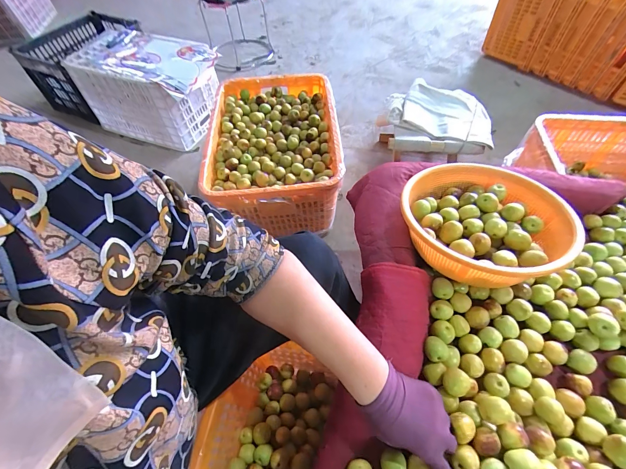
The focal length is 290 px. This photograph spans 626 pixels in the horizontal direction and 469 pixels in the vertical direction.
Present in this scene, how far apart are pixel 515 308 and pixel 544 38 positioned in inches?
57.87

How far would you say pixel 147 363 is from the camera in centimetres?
22.3

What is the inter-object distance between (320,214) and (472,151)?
536 mm

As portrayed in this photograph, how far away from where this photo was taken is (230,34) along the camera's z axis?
5.831 ft

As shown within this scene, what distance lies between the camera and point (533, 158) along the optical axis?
0.816 meters

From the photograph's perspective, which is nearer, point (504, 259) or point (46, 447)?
point (46, 447)

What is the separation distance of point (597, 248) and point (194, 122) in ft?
4.556

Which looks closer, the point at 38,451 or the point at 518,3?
the point at 38,451

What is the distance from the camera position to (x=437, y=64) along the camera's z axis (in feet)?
5.198

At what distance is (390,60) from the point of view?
5.219ft

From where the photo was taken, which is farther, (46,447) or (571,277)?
(571,277)

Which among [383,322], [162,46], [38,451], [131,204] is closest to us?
[38,451]

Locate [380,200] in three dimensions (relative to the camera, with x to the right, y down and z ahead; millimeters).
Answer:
(134, -69, 584)

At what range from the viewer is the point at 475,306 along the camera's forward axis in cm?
47.6

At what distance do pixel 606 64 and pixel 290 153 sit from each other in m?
1.428

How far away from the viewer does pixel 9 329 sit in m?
0.130

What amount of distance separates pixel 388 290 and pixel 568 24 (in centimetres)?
157.8

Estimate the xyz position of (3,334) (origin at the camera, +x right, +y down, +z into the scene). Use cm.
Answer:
(-13.5, 4.4, 12.8)

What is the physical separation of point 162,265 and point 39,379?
10.4cm

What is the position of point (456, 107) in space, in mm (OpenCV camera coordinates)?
(502, -446, 1028)

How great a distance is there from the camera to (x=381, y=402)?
0.322 metres

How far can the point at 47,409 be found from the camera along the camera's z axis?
14.5cm

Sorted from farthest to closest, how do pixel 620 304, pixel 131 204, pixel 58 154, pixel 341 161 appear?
pixel 341 161 > pixel 620 304 > pixel 131 204 > pixel 58 154
